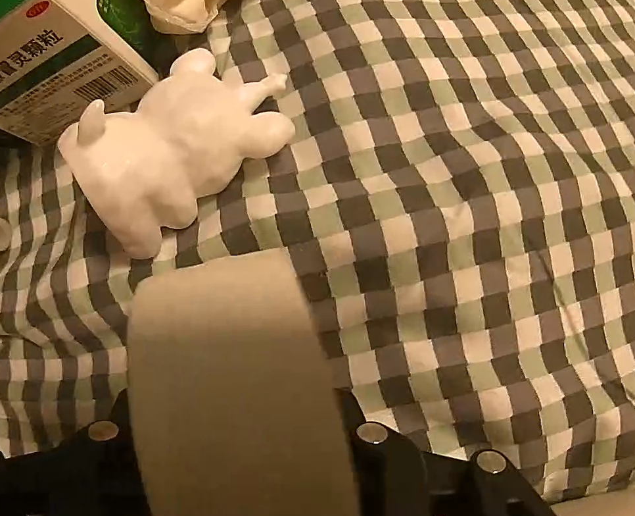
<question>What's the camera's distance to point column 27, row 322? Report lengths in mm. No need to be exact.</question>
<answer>Close to 155 millimeters.</answer>
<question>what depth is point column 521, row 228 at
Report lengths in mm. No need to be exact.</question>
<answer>I'd say 146 millimeters.</answer>
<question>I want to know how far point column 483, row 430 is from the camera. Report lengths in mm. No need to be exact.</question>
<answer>That's 139 millimeters.</answer>
